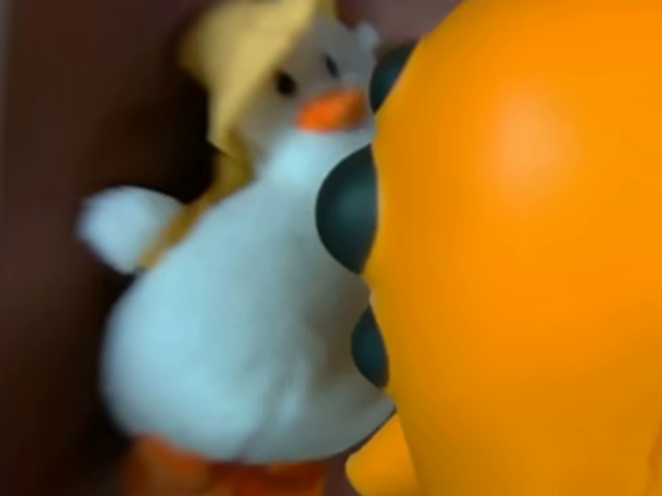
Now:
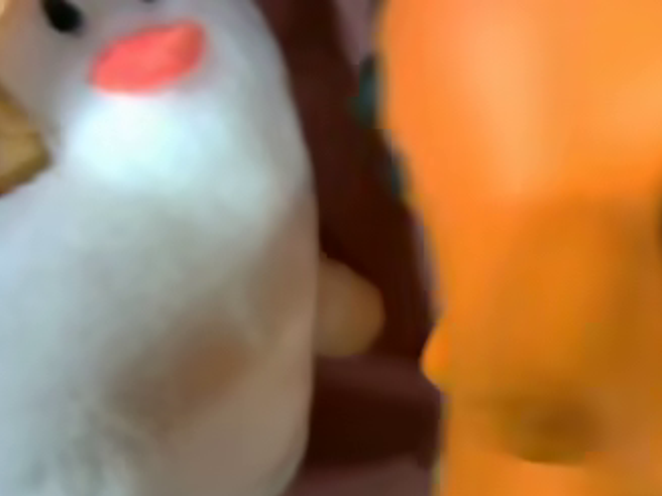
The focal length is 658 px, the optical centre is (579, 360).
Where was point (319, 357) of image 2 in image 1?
hidden
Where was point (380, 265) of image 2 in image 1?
hidden
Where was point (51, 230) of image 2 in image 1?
[270, 213]
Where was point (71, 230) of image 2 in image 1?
[282, 214]
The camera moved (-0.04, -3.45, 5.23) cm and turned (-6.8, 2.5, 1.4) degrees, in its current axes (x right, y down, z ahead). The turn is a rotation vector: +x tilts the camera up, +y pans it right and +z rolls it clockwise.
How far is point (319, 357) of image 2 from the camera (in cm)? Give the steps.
Same point in image 1: hidden, so can't triangulate
Estimated depth ~ 17.1 cm
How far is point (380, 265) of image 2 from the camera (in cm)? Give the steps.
Same point in image 1: hidden, so can't triangulate
Estimated depth ~ 16.5 cm
